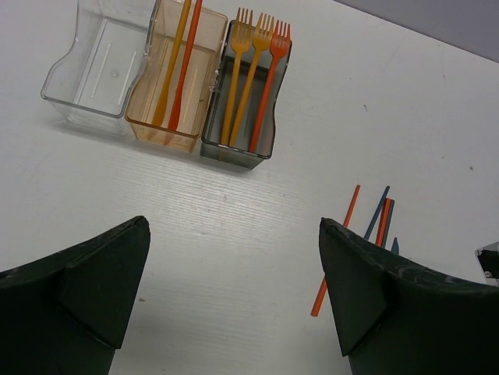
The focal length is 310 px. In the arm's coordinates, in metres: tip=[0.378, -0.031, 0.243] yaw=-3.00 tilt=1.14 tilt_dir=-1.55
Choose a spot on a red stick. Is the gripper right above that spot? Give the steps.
Red stick: pixel (181, 74)
Going straight down, the gripper lands at: (189, 248)
Error right in the image ≈ -0.024 m
Error up in the image ≈ 0.200 m
Image right, in the arm's axes = (cos(yaw), sin(yaw)) = (cos(-3.00), sin(-3.00)) = (-0.990, -0.141)
Image up, in the arm's axes = (-sin(yaw), cos(yaw)) = (0.141, -0.990)
Move = error right * image right + error up * image up = -0.024 * (-0.990, -0.141) + 0.200 * (0.141, -0.990) = (0.052, -0.195) m
New position = tip + move = (0.378, -0.031) + (0.052, -0.195) = (0.430, -0.226) m
Distance to move = sqrt(0.052^2 + (-0.195)^2) = 0.202 m
Lined up (within 0.02 m)? 0.202 >= 0.02, so no
